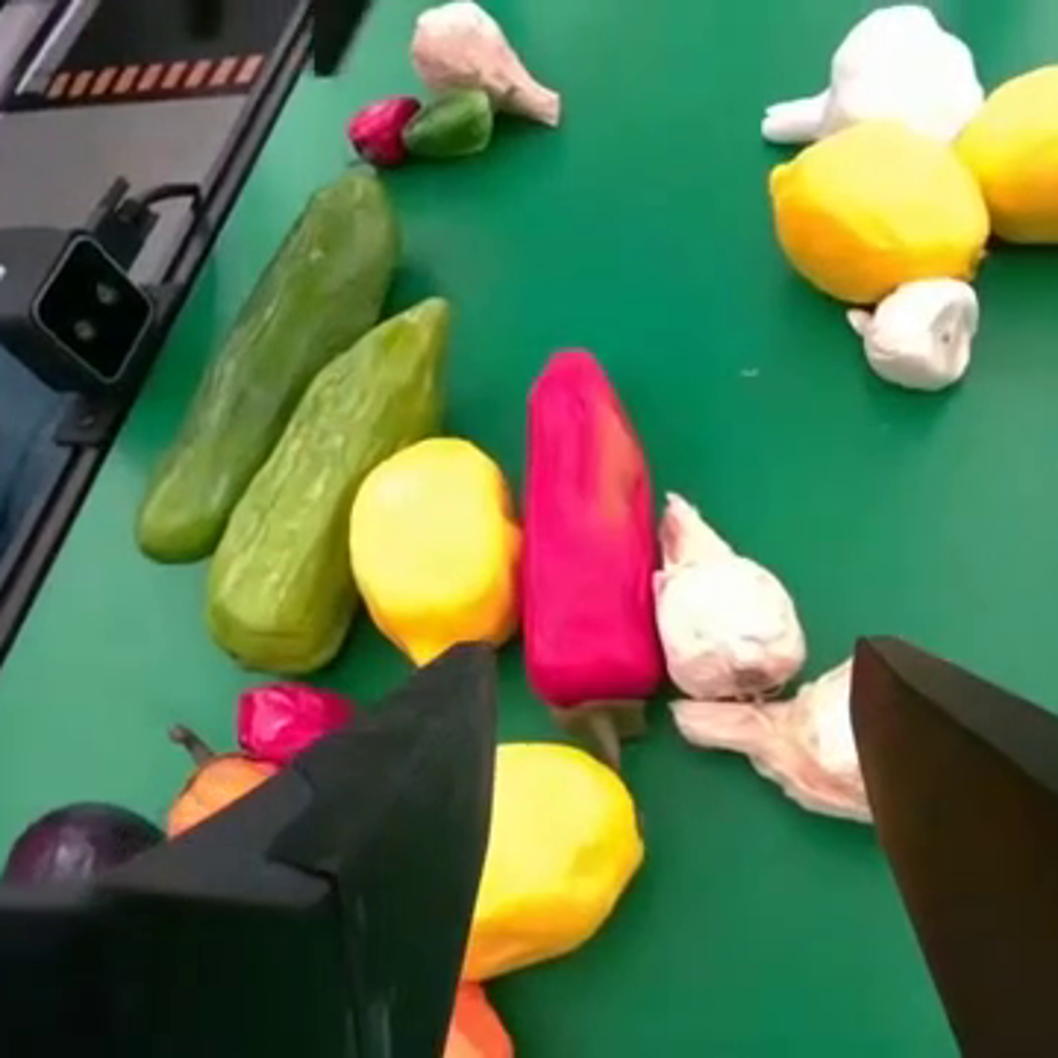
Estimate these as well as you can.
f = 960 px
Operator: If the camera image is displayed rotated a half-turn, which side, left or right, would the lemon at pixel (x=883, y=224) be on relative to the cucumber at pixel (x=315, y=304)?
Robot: left
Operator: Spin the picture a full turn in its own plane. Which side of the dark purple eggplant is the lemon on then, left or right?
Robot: right
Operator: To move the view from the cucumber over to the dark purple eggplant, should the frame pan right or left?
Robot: left
